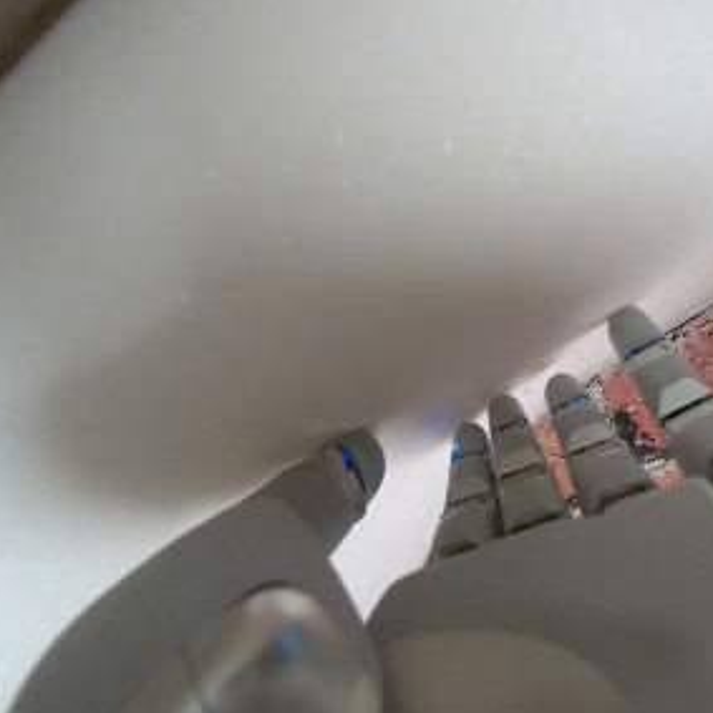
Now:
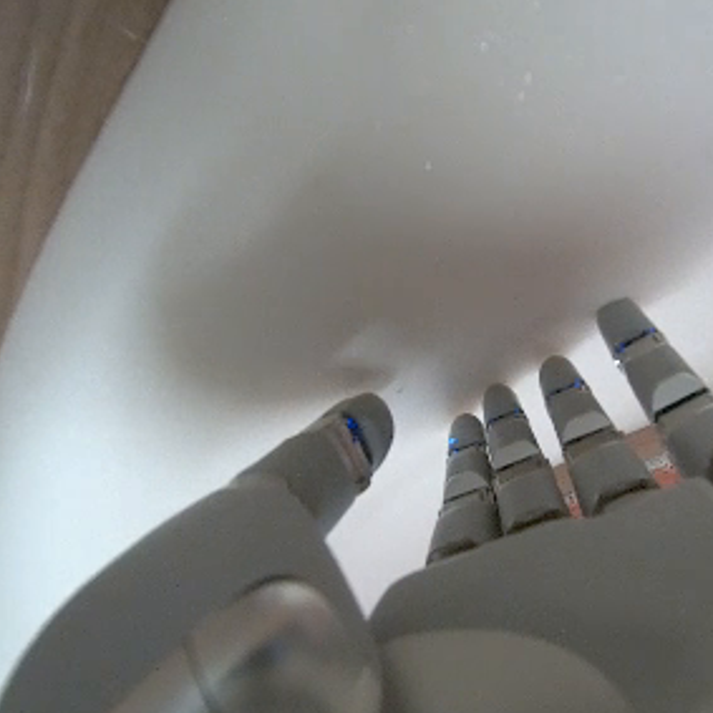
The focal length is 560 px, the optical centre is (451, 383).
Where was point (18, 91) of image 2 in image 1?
out of view
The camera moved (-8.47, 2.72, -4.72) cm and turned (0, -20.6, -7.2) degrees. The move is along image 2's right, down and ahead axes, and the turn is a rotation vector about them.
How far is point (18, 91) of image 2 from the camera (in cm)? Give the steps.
In image 1: out of view, so can't triangulate
Estimated depth: about 10.6 cm
